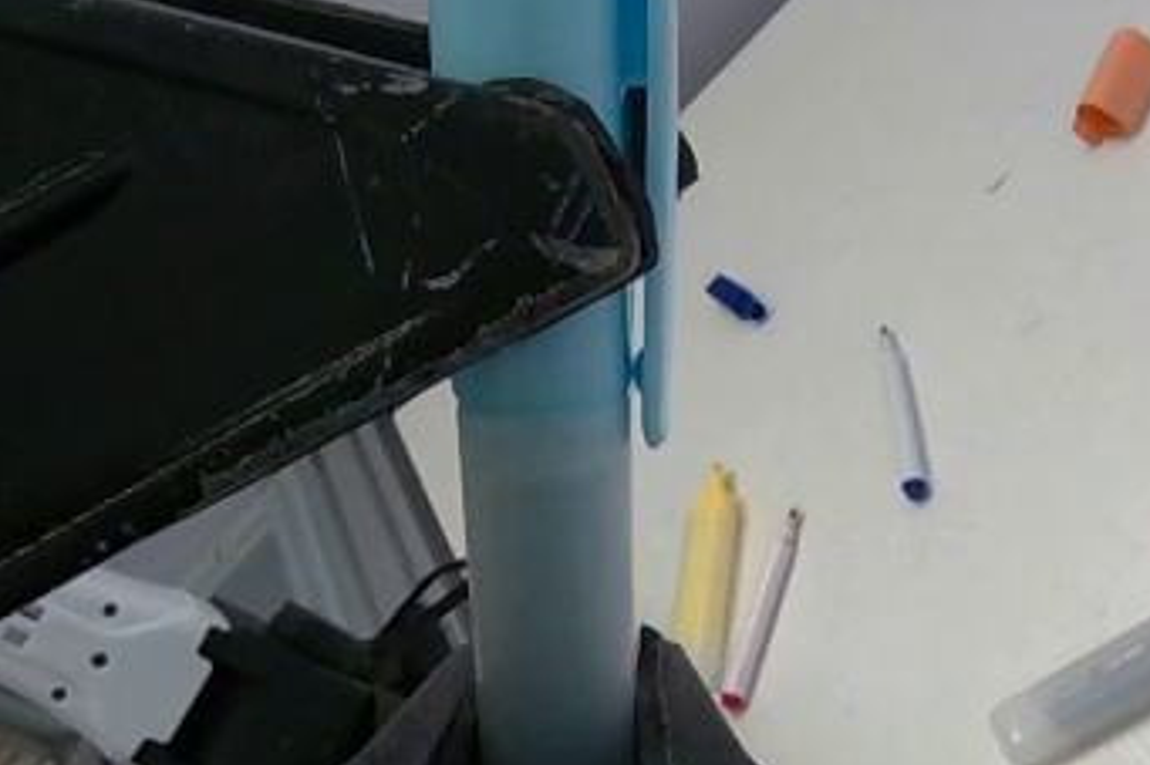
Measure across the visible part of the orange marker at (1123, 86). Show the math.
Actual span ~ 4.5 cm
Endpoints: (1095, 143), (1148, 38)
Span in the image = sqrt((1148 - 1095)**2 + (143 - 38)**2) = 118 px
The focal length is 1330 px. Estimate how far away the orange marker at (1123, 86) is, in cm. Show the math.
Distance from the camera = focal length * actual span / span in the image = 1330 * 4.5 / 118 = 50.7 cm
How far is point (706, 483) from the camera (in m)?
0.587
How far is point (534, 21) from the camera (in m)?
0.096
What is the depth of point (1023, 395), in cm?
50.7
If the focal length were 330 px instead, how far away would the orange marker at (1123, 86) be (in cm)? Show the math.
Distance from the camera = focal length * actual span / span in the image = 330 * 4.5 / 118 = 12.6 cm
